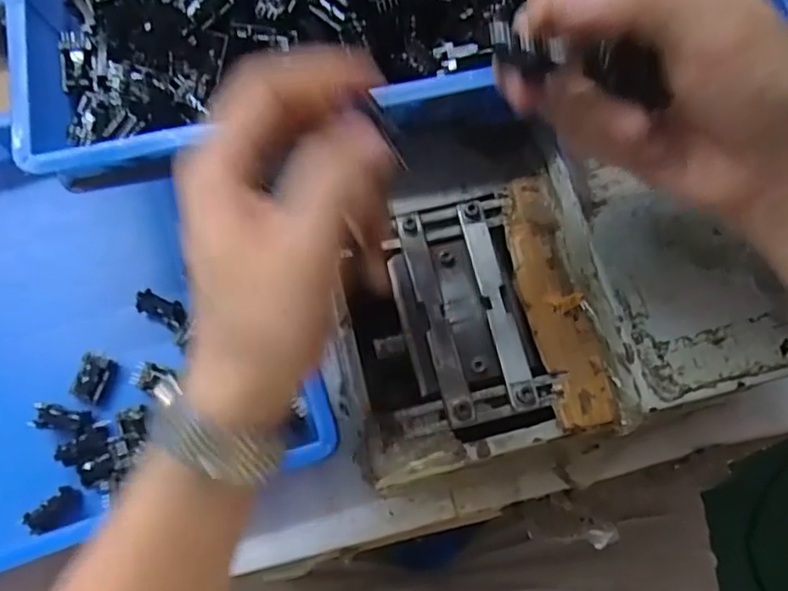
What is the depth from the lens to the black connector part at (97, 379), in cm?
40.0
